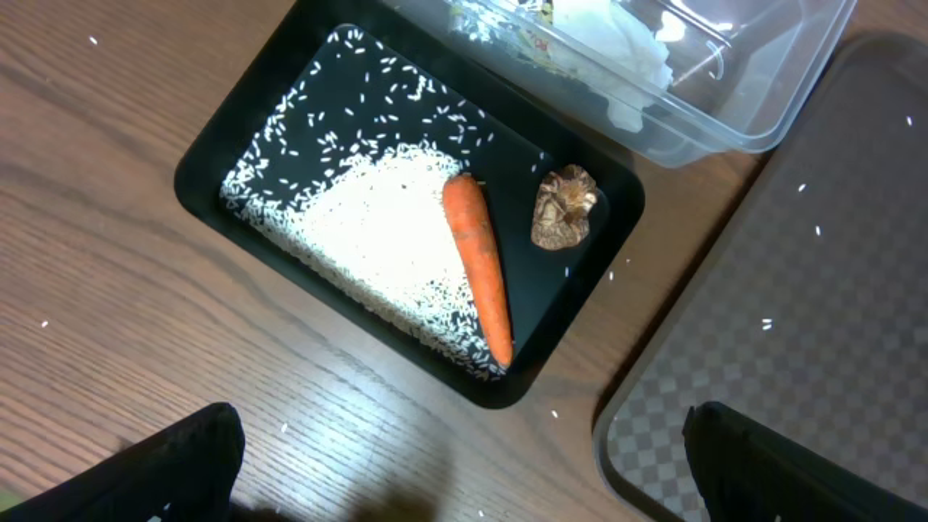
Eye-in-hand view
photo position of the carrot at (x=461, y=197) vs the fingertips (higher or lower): higher
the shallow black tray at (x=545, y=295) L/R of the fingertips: right
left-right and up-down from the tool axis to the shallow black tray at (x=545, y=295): right: 6 centimetres, down: 10 centimetres
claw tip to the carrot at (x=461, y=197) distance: 24 centimetres
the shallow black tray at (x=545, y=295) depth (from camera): 35 centimetres
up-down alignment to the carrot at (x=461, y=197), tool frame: down: 3 centimetres
